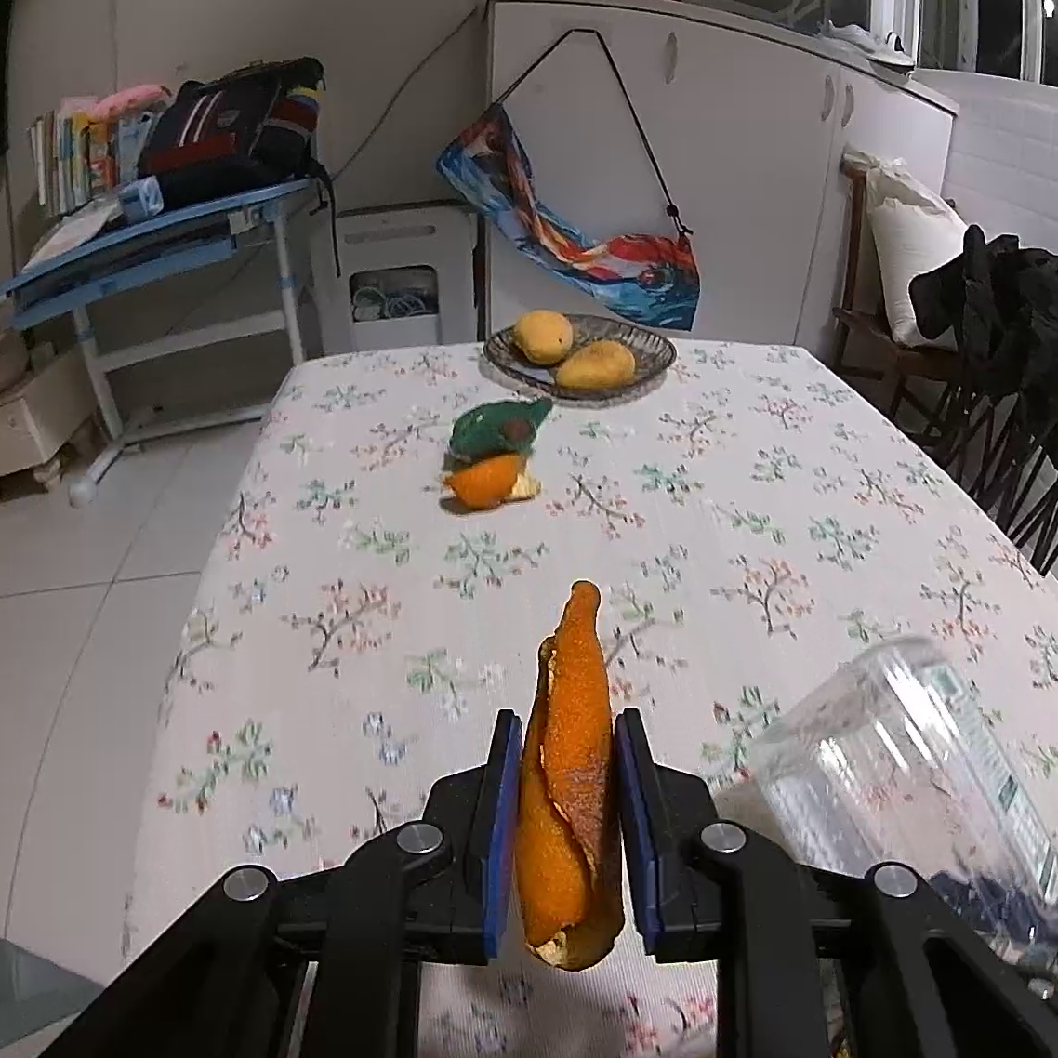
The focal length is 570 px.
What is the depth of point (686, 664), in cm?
23.3
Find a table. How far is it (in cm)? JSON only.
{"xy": [751, 498], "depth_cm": 32.5}
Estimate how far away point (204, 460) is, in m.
1.133
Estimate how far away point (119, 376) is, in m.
1.173
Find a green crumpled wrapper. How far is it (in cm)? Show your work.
Position in the image: (499, 426)
Edge pixels: (451, 438), (542, 422)
Span in the image = √((542 − 451)² + (438 − 422)²) = 92 px
True span ≈ 5.2 cm
Distance from the camera = focal length × true span ÷ span in the image = 570 × 5.2 ÷ 92 = 32.2 cm
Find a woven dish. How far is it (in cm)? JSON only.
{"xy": [654, 353], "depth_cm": 43.2}
